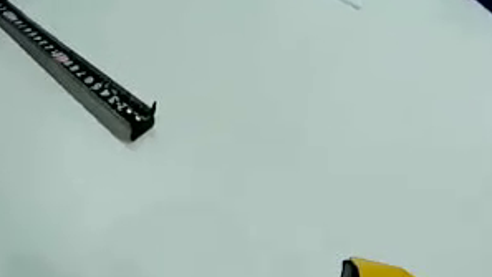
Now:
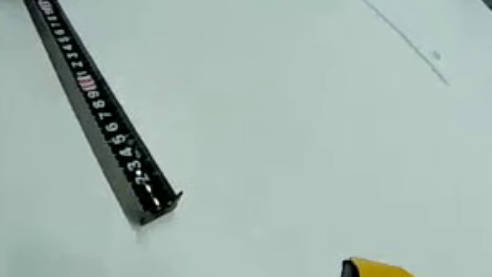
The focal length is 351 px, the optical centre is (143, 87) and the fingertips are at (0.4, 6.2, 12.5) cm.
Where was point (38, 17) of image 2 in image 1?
[6, 25]
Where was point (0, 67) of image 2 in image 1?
out of view
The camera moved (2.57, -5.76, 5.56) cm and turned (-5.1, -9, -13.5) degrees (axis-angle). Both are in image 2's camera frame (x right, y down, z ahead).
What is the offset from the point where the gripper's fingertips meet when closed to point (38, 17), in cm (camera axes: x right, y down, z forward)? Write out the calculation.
Match in image 1: (6, 25)
Lens distortion: too large to triangulate
Estimated depth ≈ 28.6 cm
Right of the camera ≈ -8.9 cm
Down from the camera ≈ -6.0 cm
Offset = (right, down, depth) - fingertips = (-8.9, -6.0, 28.6) - (0.4, 6.2, 12.5) = (-9.3, -12.2, 16.1) cm
Between the fingers? no
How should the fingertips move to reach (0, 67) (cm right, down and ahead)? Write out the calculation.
Match in image 1: out of view, so can't triangulate
Estimated depth ≈ 25.4 cm
Right of the camera ≈ -11.0 cm
Down from the camera ≈ -1.6 cm
Offset = (right, down, depth) - fingertips = (-11.0, -1.6, 25.4) - (0.4, 6.2, 12.5) = (-11.4, -7.8, 12.9) cm
Between the fingers? no
